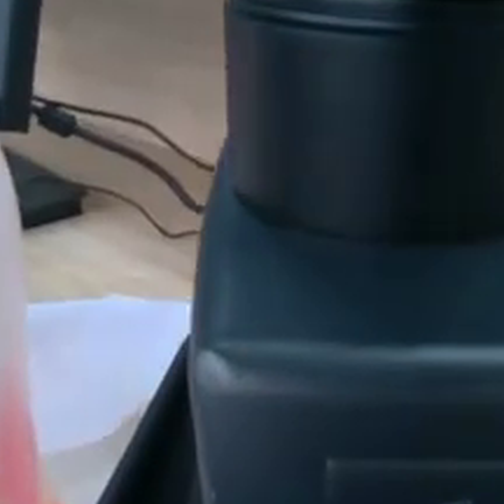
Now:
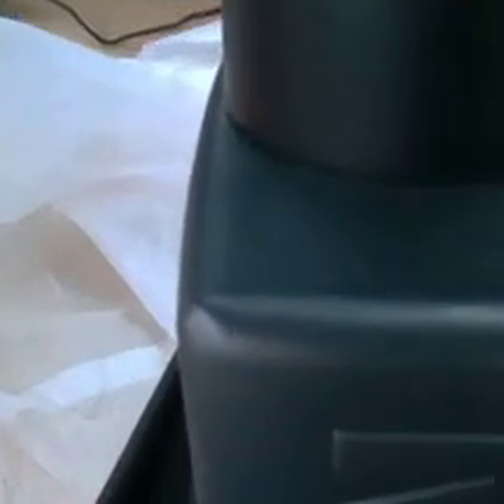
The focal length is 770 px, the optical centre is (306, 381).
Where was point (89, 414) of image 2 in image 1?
out of view
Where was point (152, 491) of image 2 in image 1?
on the gripper
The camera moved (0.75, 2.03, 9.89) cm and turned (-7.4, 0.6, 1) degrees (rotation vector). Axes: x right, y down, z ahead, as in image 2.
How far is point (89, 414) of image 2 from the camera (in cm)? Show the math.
Match in image 1: out of view, so can't triangulate
Estimated depth ≈ 18.9 cm
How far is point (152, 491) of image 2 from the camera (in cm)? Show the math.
Match in image 1: it moves with the camera, so can't triangulate
Estimated depth ≈ 8.9 cm
